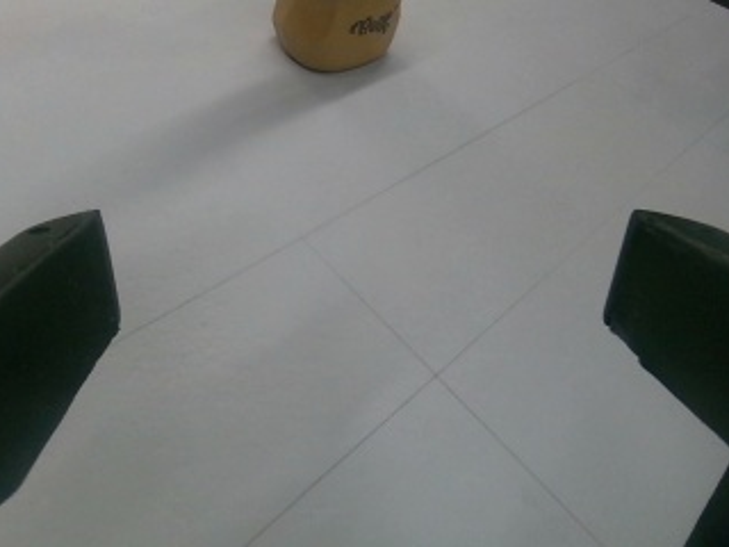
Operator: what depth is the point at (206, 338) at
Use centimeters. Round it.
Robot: Approximately 20 cm
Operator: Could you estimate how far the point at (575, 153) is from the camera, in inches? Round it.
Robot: Approximately 13 in
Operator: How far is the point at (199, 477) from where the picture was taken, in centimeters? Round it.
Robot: Approximately 17 cm
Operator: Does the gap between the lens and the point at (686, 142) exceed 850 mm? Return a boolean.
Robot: False
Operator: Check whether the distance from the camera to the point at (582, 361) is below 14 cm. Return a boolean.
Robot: False
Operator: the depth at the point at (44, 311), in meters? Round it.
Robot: Approximately 0.06 m
